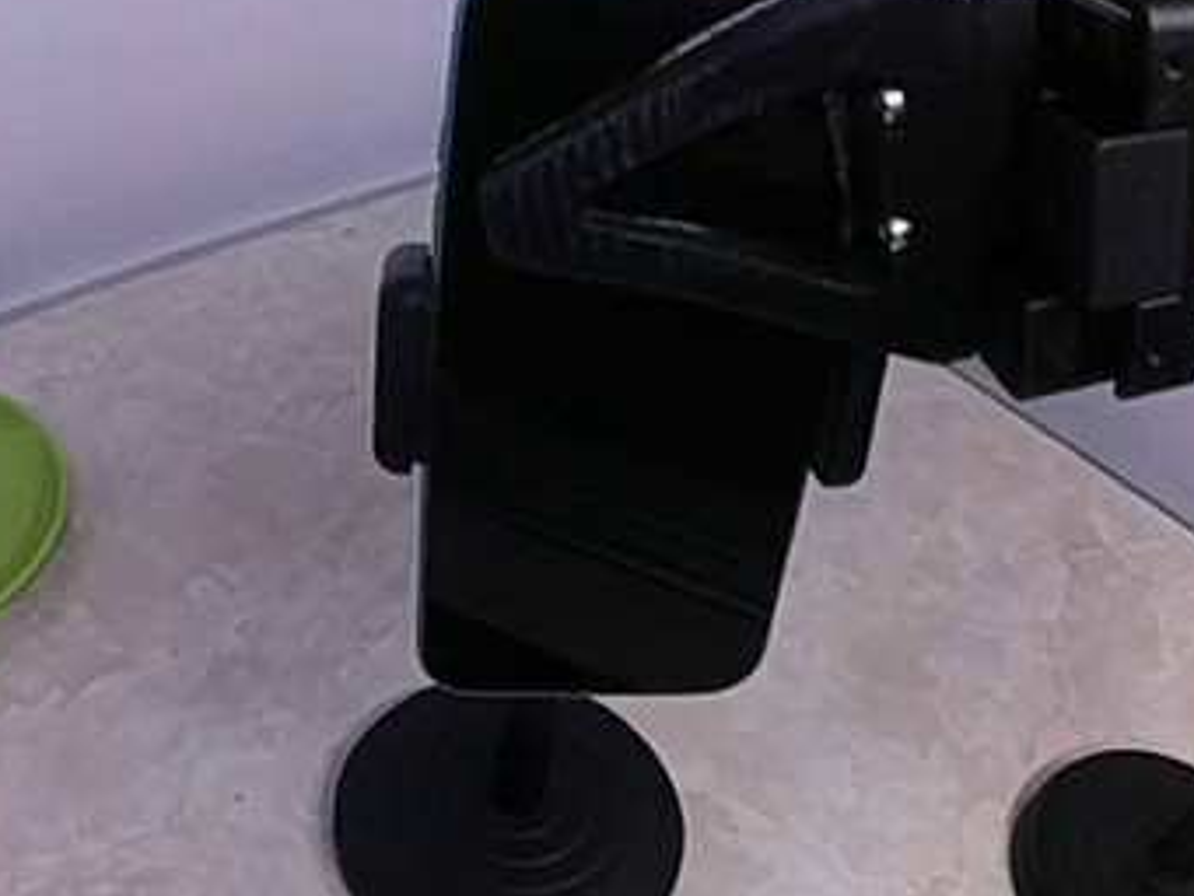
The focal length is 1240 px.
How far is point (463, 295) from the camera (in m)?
0.20
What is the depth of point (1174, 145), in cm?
15.9
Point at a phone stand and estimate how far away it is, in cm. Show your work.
Location: (509, 827)
Endpoints: (335, 831), (682, 850)
Apparent size = √((682 − 335)² + (850 − 831)²) = 348 px
Actual size ≈ 10.9 cm
Depth = focal length × actual size ÷ apparent size = 1240 × 10.9 ÷ 348 = 38.8 cm
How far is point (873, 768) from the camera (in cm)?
44.0
